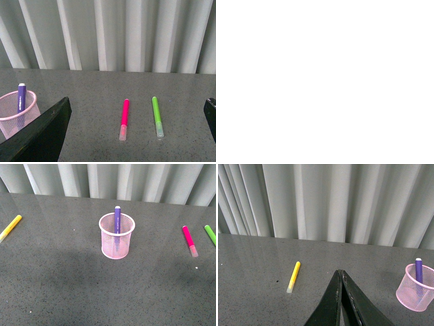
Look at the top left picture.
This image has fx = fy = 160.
Prompt: how far till the fingertips are even with the pink pen at (124,118)
In centimetres, please. Number only.
Response: 22.0

Prompt: how to center the jaws on the pink pen at (124,118)? left or right, up or down, how much
In centimetres, please. Number only. Use signs: + is right and down.
Response: -0.1, 25.9

